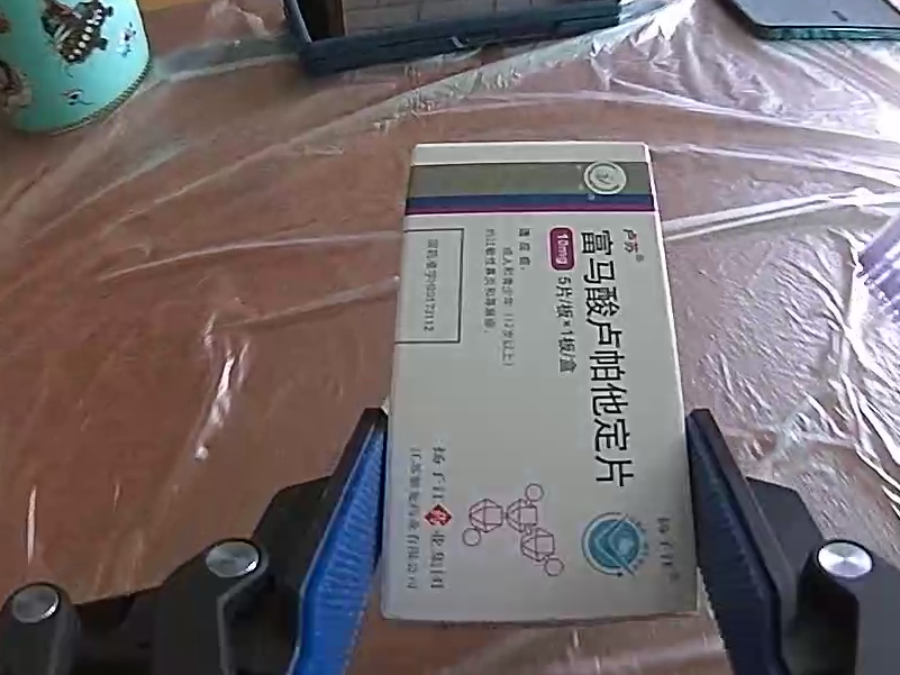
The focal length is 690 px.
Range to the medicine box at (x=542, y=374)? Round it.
11 cm
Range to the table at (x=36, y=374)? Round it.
18 cm
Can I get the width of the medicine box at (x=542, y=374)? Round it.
5 cm
